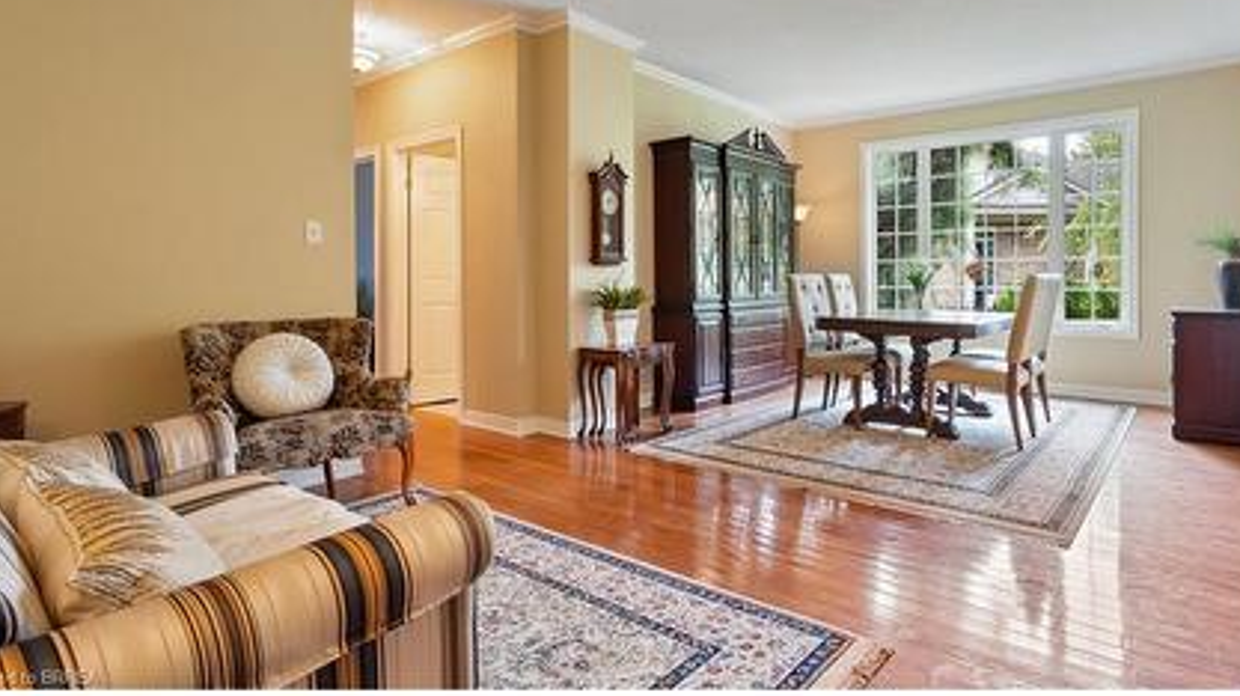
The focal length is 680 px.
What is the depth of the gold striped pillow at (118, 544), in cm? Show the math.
Edge pixels: (44, 604), (213, 547)
Real size ~ 26.8 cm
Size in pixels = sqrt((213 - 44)**2 + (604 - 547)**2) = 178 px
Distance from the camera = focal length * real size / size in pixels = 680 * 26.8 / 178 = 102.4 cm
